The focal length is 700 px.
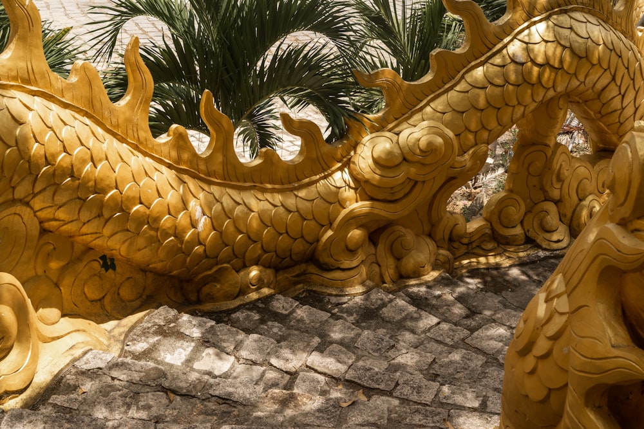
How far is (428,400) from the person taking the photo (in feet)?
9.58

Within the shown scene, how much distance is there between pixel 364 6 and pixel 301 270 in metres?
1.82

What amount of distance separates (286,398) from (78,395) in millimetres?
834

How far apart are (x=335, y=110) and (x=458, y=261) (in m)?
1.47

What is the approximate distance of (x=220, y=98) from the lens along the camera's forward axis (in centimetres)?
474

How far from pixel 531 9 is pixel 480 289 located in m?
1.84

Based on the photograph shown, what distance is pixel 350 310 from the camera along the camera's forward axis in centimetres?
409

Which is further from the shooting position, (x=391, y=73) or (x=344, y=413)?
(x=391, y=73)

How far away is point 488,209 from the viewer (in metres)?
5.02

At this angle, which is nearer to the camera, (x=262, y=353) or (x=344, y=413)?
(x=344, y=413)

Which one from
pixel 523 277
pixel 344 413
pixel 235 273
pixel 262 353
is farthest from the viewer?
pixel 523 277

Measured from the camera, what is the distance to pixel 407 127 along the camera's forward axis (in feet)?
14.1

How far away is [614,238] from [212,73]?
3259 millimetres

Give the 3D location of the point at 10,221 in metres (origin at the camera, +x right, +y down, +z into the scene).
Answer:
(-1.33, 0.03, 3.01)

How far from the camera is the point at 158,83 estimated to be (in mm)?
4461

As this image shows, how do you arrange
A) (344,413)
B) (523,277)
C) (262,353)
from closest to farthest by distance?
(344,413), (262,353), (523,277)

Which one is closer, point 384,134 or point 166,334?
point 166,334

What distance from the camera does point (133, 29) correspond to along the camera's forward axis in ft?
34.2

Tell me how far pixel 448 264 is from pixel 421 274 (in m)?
0.31

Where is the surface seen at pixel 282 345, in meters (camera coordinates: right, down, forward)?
(-0.19, 0.64, 3.43)

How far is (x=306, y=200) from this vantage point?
4176 millimetres

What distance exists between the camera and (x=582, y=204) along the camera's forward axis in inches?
203

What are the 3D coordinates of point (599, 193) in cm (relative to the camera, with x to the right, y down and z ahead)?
(212, -16, 538)
